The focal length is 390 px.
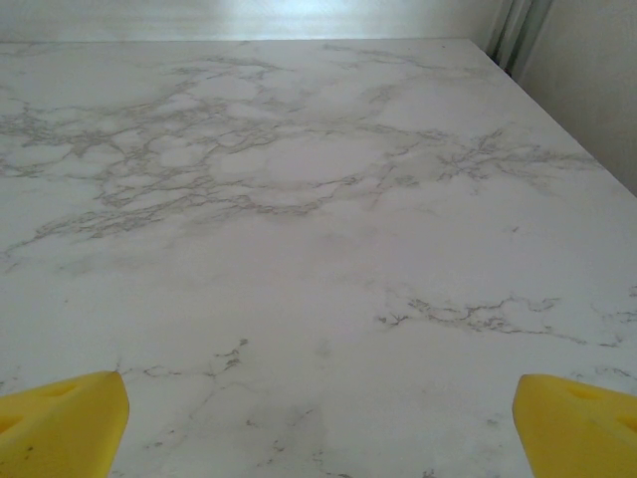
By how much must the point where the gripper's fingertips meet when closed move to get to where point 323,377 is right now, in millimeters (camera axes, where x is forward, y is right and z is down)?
(76, 2, 23)

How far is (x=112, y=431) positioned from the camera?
0.089m

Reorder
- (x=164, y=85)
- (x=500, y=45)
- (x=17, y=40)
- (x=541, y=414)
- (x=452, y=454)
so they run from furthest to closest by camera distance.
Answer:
(x=500, y=45), (x=17, y=40), (x=164, y=85), (x=452, y=454), (x=541, y=414)

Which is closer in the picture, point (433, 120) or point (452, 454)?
point (452, 454)

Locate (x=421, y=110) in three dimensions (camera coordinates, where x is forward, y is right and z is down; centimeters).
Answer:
(32.9, 8.7, -11.1)

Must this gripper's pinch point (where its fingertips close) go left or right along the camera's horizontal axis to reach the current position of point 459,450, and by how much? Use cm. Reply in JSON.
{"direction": "right", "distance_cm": 5.5}

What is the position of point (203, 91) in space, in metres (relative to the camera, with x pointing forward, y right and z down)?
(0.329, -0.097, -0.128)

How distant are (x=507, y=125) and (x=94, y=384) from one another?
338mm

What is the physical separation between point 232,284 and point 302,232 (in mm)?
51

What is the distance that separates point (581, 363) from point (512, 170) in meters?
0.147

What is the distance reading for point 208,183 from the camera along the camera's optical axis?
0.251m

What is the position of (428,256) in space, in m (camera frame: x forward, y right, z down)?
(0.219, 0.062, 0.008)

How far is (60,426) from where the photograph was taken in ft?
0.235

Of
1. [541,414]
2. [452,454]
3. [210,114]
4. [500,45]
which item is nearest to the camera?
[541,414]

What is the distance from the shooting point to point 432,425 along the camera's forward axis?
0.158 meters

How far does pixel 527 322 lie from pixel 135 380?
7.25 inches

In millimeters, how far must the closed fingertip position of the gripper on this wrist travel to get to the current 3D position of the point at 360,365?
85

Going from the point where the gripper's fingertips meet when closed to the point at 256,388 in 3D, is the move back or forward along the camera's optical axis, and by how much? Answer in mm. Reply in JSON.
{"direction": "forward", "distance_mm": 71}

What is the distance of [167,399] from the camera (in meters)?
0.159

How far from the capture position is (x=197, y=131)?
288 mm

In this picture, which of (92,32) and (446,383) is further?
(92,32)

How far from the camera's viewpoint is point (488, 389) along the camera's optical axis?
170mm

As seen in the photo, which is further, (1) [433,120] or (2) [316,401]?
(1) [433,120]

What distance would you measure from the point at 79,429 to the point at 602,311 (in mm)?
231

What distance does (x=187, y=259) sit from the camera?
0.684 ft

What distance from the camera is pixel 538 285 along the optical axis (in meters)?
0.210

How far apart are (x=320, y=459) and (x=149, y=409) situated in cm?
7.1
